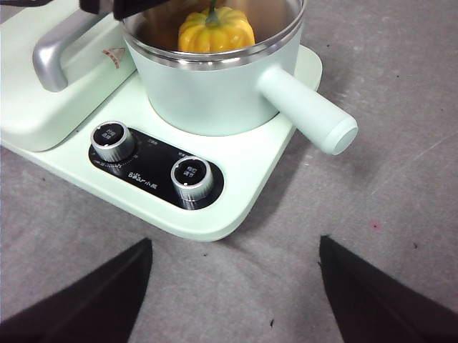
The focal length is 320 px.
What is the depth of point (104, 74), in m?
0.322
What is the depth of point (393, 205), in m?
0.318
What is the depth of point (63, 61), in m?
0.308
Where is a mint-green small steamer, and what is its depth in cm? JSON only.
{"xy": [215, 92], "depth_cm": 25.7}
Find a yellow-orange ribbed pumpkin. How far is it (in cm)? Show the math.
Pixel: (215, 30)
Edges: (180, 26), (251, 26)
Size in pixels = 251 - 180 = 71 px
Real size: about 7.0 cm
Depth = focal length * real size / size in pixels = 320 * 7.0 / 71 = 31.5 cm
